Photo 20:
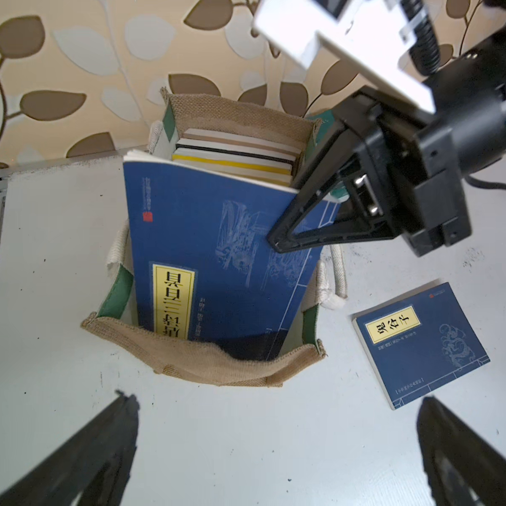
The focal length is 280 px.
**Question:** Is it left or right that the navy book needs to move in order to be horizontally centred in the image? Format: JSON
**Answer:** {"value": "left"}

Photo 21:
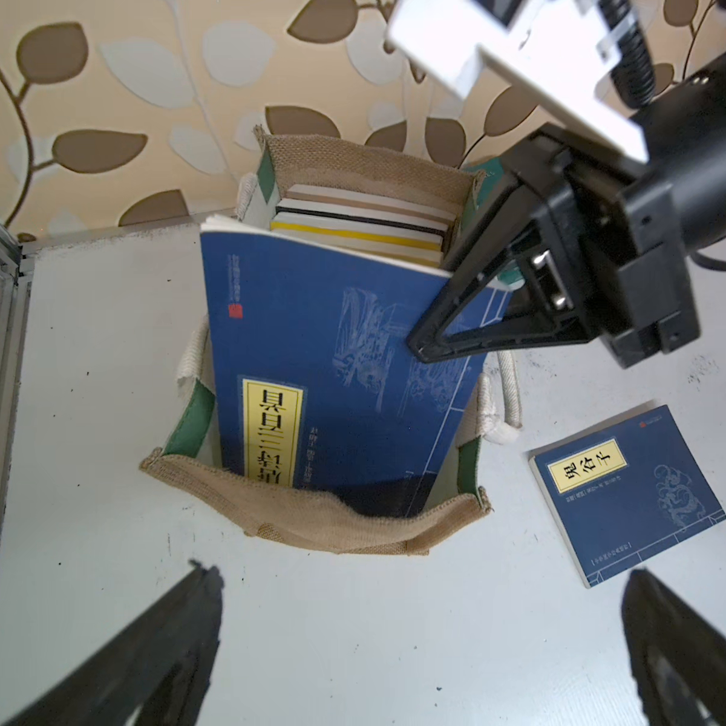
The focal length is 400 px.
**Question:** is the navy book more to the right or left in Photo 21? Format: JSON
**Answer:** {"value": "right"}

